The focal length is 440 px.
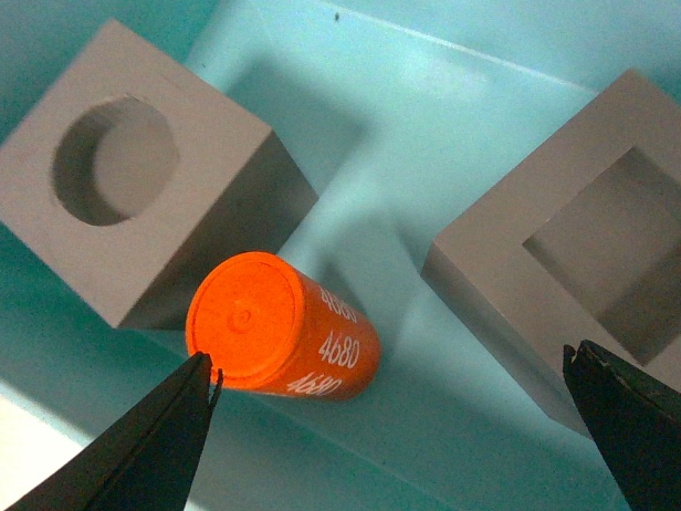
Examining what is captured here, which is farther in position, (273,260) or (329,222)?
(329,222)

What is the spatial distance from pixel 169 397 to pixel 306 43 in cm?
23.3

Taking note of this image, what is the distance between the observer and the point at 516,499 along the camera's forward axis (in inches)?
7.63

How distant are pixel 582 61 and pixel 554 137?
10.1 cm

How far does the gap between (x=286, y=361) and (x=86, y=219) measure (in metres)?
0.102

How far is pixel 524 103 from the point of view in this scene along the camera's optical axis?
0.232m

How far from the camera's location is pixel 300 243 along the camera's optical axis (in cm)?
23.3

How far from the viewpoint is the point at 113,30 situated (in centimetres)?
17.8

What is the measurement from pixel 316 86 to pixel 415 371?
0.541 feet

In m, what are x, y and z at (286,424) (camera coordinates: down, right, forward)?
(0.080, -0.025, 0.207)

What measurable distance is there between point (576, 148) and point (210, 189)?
0.409ft

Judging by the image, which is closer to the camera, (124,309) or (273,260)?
(273,260)

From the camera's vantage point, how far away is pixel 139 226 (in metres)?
0.158

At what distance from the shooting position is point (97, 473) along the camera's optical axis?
0.212 feet

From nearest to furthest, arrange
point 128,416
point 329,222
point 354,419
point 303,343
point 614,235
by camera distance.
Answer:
point 128,416, point 303,343, point 614,235, point 354,419, point 329,222

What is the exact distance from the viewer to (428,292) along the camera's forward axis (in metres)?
0.218

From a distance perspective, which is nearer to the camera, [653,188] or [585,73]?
[653,188]

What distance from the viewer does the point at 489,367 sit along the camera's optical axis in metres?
0.207

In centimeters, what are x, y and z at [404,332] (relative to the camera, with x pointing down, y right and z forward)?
(3.8, 3.1, 21.6)

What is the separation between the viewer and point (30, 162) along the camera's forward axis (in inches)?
6.73

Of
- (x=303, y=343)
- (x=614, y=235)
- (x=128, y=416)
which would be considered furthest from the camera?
(x=614, y=235)

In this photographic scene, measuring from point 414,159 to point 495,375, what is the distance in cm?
11.6

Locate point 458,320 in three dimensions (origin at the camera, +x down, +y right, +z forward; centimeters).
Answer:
(3.1, 5.7, 21.3)
